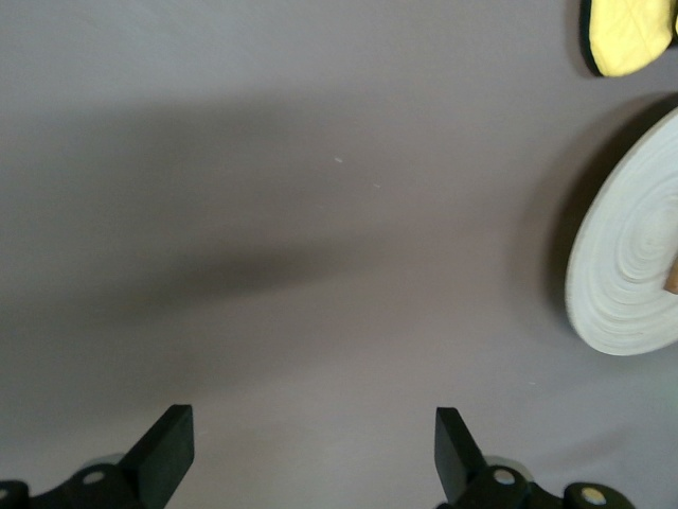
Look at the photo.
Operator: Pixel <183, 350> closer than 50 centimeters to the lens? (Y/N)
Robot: Y
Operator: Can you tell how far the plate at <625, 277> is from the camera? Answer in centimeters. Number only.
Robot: 44.9
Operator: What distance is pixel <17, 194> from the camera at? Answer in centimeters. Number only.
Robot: 26.6
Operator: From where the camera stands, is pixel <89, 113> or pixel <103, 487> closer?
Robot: pixel <103, 487>
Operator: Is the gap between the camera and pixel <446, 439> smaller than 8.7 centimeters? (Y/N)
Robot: N
